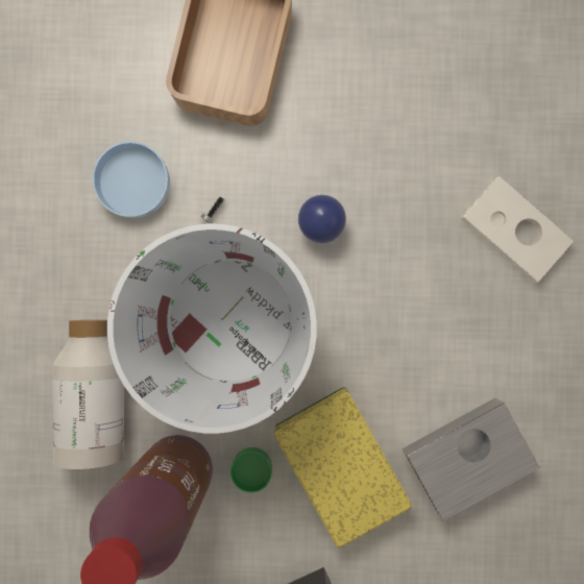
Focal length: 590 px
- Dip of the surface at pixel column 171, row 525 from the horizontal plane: 66°
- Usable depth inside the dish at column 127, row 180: 1.3 centimetres
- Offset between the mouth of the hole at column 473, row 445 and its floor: 1.9 centimetres
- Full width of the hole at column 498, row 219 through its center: 1.3 centimetres
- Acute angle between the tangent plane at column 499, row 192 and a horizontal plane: 0°
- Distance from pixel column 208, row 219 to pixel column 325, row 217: 10.2 centimetres
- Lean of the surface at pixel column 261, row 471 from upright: 90°
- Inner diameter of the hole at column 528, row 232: 2.3 centimetres
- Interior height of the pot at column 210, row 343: 11.8 centimetres
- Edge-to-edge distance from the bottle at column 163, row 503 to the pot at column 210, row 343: 3.7 centimetres
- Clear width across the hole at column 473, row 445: 2.8 centimetres
